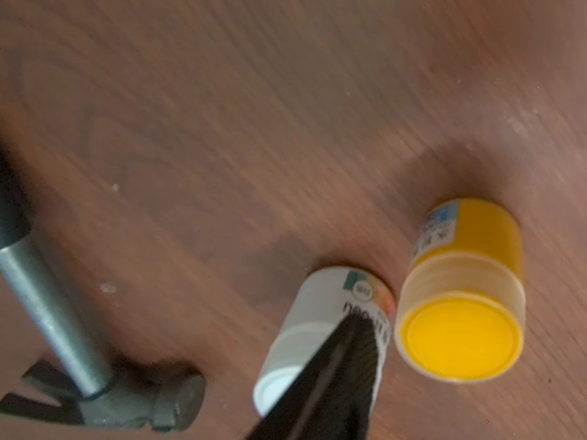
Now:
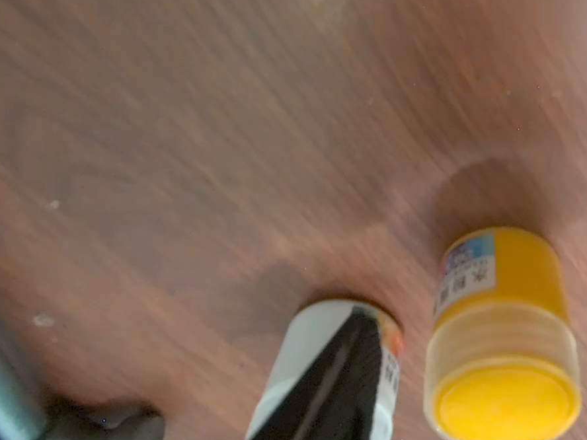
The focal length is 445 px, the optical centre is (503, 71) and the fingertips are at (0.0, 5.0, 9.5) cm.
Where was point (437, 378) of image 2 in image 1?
[405, 309]
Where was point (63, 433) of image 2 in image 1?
[124, 384]
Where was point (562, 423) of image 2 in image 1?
[509, 356]
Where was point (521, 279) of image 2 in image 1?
[476, 236]
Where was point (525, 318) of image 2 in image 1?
[477, 265]
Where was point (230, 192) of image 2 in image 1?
[246, 174]
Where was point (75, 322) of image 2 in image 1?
[132, 289]
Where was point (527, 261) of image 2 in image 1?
[484, 223]
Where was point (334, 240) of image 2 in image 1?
[331, 214]
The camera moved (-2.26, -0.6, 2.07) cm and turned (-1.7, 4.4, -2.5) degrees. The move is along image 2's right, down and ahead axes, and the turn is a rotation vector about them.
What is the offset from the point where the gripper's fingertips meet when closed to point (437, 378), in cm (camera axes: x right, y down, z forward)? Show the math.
In image 1: (405, 309)
Lens distortion: small
Corrected for the turn = (405, 309) rotated by (1.7, -4.4, 2.5) degrees = (360, 292)
Disparity in y = 292 - 378 = -86 px
Pixels from centre = 292 - 71 = 221 px
Depth = (focal length × move down - pixels from centre × move ahead) / disparity = (445 × (-0.6) - 221 × 2.07) / (-86) = (-267 - 457.47) / (-86) = -724.47 / (-86) = 8.4 cm
Right of the camera ≈ -1.3 cm
Down from the camera ≈ 5.5 cm
Offset = (right, down, depth) - fingertips = (-1.3, 5.5, 8.4) - (0.0, 5.0, 9.5) = (-1.3, 0.5, -1.1) cm
Between the fingers? yes
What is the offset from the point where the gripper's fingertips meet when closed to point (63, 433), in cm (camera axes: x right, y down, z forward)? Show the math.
In image 1: (124, 384)
Lens distortion: small
Corrected for the turn = (124, 384) rotated by (1.7, -4.4, 2.5) degrees = (55, 368)
Disparity in y = 368 - 433 = -65 px
Pixels from centre = 368 - 71 = 297 px
Depth = (focal length × move down - pixels from centre × move ahead) / disparity = (445 × (-0.6) - 297 × 2.07) / (-65) = (-267 - 614.79) / (-65) = -881.79 / (-65) = 13.6 cm
Right of the camera ≈ -13.6 cm
Down from the camera ≈ 10.4 cm
Offset = (right, down, depth) - fingertips = (-13.6, 10.4, 13.6) - (0.0, 5.0, 9.5) = (-13.6, 5.4, 4.1) cm
Between the fingers? no
